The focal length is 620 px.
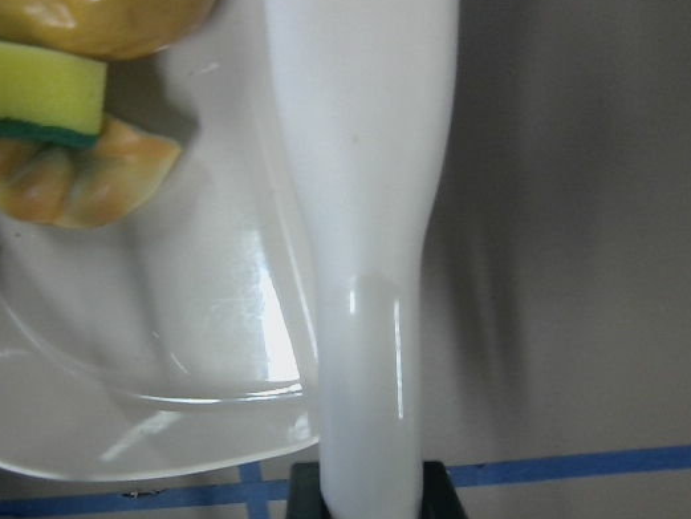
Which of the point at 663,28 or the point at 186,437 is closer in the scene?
the point at 663,28

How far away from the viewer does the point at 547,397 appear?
0.244 m

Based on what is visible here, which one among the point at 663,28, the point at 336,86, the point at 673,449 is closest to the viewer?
the point at 336,86

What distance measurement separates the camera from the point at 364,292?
0.429 ft

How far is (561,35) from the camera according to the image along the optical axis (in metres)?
0.218

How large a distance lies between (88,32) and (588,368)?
0.213 m

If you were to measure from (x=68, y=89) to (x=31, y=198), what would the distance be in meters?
0.043

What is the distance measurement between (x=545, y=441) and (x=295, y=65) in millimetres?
187

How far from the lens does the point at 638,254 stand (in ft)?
0.753

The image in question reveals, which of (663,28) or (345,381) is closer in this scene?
(345,381)

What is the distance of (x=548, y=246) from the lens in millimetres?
233

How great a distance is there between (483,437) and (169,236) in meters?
0.151

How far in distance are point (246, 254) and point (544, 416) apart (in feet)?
0.443

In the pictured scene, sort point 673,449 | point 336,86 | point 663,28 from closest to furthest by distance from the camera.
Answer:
1. point 336,86
2. point 663,28
3. point 673,449

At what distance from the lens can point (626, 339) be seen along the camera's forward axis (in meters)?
0.236

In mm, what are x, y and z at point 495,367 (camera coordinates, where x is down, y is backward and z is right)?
(43, -245, 59)

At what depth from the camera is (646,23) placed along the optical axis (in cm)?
21.4

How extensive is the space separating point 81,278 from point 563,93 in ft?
0.663

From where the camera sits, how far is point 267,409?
25.4 cm

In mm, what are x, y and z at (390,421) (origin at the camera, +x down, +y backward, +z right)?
(34, -130, 10)

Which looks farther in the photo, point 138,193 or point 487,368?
point 487,368

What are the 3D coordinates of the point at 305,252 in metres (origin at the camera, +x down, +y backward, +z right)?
(-0.003, -0.240, -0.016)

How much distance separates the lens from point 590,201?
228mm
